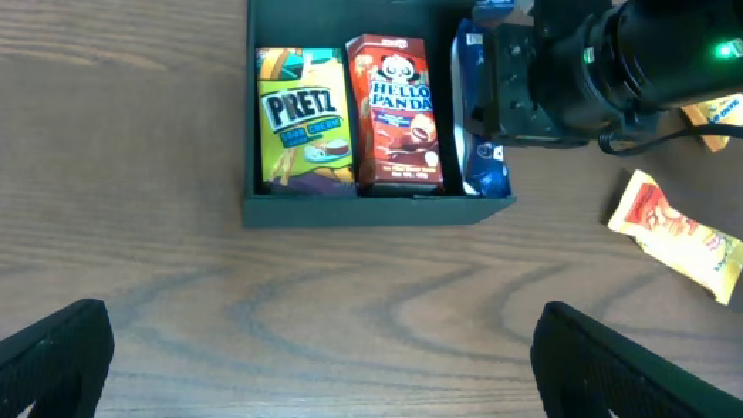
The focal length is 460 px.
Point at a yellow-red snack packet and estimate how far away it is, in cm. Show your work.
Location: (705, 253)
Endpoints: (622, 197), (738, 275)
Size in pixels = √((738 − 622)² + (275 − 197)²) = 140 px
Physical size ≈ 12.2 cm
Distance from the camera = focal length × physical size / size in pixels = 460 × 12.2 / 140 = 40.1 cm
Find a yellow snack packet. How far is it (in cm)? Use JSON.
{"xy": [733, 110], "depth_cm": 47.1}
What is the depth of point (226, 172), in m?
0.40
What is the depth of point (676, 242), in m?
0.41
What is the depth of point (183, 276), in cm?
36.2
